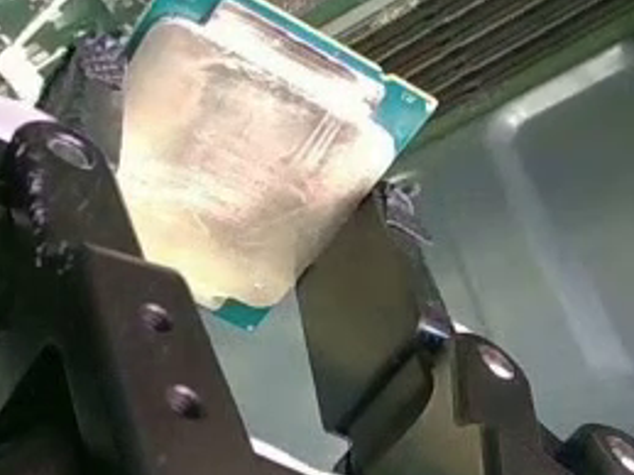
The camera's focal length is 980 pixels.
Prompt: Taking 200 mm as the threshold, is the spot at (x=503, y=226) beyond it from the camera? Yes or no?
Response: Yes

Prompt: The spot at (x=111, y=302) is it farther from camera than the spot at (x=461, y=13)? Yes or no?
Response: No

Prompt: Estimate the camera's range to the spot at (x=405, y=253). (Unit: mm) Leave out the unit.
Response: 140

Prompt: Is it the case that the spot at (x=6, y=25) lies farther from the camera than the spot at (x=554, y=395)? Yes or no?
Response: Yes

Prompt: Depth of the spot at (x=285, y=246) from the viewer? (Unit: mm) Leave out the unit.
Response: 151

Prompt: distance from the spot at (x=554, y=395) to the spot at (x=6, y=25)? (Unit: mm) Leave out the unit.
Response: 193

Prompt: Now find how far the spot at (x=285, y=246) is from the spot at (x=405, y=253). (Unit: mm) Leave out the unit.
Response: 21

